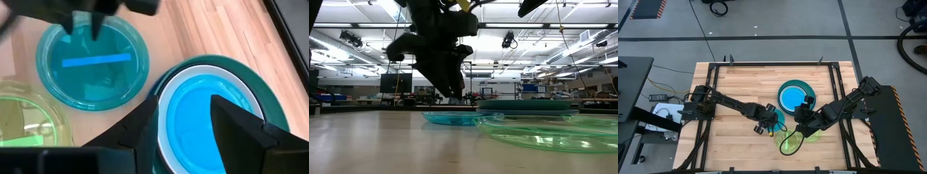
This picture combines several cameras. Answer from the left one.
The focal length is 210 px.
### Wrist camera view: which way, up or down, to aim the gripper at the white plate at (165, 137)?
down

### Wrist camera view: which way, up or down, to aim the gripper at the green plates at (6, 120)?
down

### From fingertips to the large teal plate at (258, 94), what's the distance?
29.4 cm

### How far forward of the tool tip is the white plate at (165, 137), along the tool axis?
13.3 cm

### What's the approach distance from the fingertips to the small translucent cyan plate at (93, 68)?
19.6 cm

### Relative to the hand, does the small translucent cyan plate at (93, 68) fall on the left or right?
left

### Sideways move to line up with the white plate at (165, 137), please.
left: 1.3 cm

